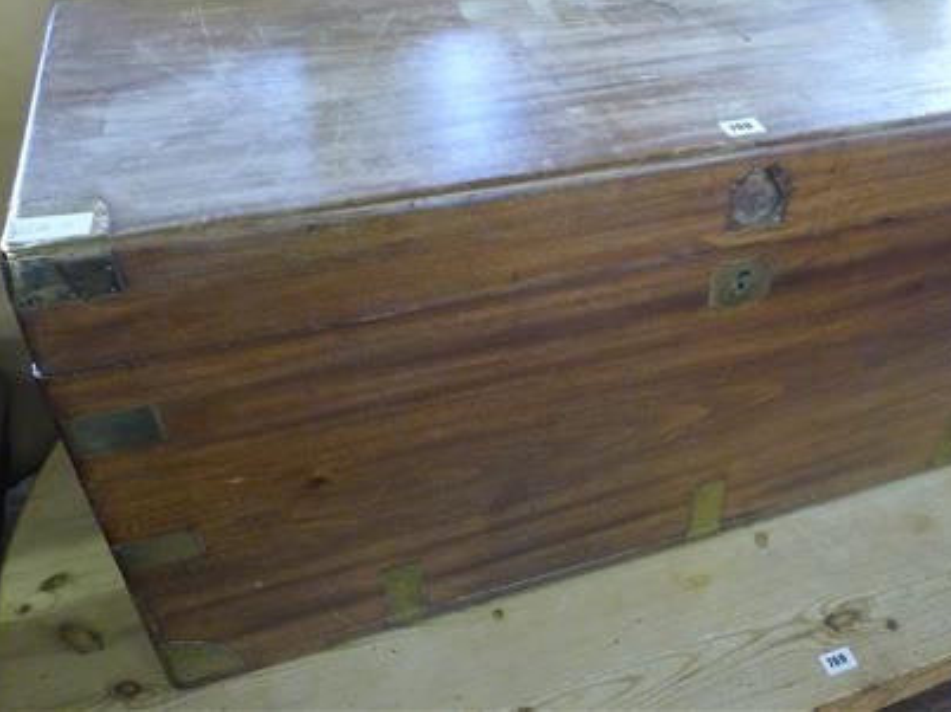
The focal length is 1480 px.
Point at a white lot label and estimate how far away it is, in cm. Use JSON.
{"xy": [48, 228], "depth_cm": 96.3}
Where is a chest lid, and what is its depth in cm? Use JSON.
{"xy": [505, 76], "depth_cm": 115.4}
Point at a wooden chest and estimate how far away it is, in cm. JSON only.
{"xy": [564, 247], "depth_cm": 107.3}
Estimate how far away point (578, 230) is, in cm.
106.9
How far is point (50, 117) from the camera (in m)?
1.070
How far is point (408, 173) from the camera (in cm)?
103.3
